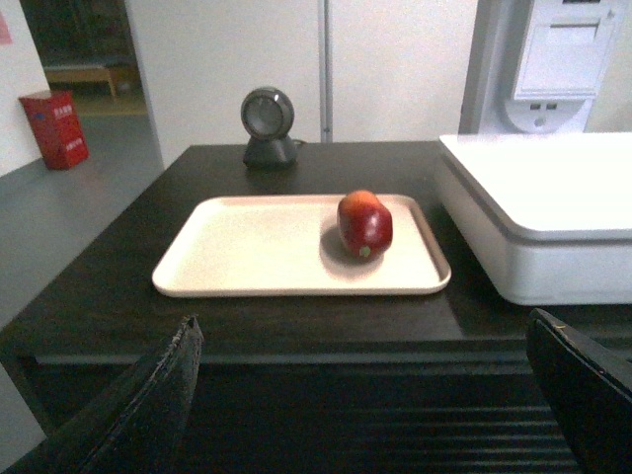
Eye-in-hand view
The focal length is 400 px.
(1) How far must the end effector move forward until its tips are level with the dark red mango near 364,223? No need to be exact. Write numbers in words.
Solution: two hundred ninety millimetres
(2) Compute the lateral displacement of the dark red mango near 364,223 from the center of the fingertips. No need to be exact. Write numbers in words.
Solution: thirty-three millimetres to the right
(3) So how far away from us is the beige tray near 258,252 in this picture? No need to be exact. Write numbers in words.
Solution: four hundred sixty-one millimetres
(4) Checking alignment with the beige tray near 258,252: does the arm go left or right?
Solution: left
